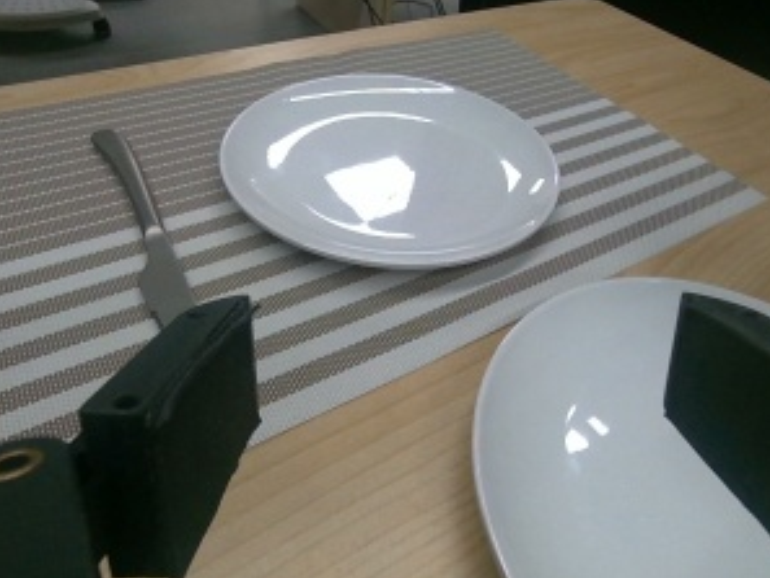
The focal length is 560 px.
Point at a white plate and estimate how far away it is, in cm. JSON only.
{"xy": [387, 172], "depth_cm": 34.8}
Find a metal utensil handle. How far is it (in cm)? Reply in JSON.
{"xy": [110, 143], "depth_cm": 33.5}
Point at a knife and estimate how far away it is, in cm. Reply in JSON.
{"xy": [162, 283], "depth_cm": 26.5}
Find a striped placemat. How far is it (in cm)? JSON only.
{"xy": [353, 325], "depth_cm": 26.5}
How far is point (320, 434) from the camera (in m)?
0.225
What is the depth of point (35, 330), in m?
0.246
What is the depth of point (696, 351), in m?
0.092
